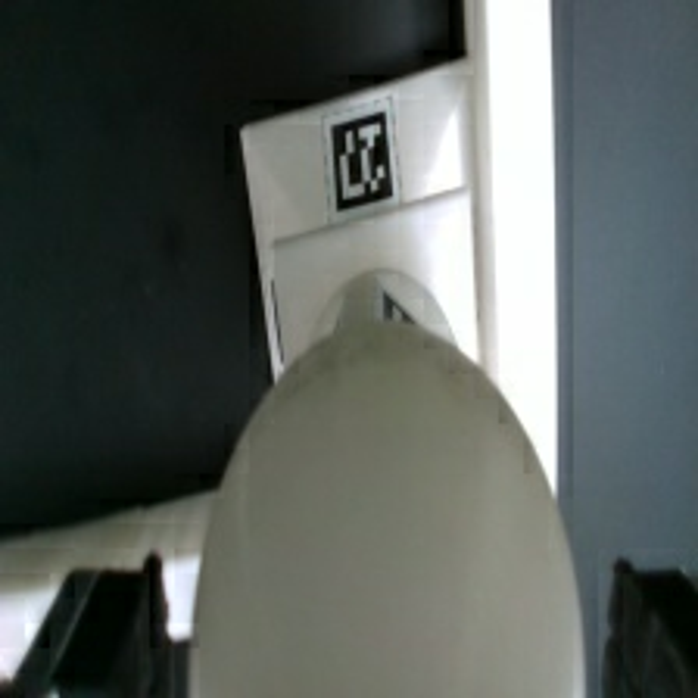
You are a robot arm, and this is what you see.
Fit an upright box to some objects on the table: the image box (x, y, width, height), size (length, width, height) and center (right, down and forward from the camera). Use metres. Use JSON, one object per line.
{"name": "white box", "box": [243, 59, 234, 318], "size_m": [0.082, 0.050, 0.063], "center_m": [0.006, -0.022, 0.166]}

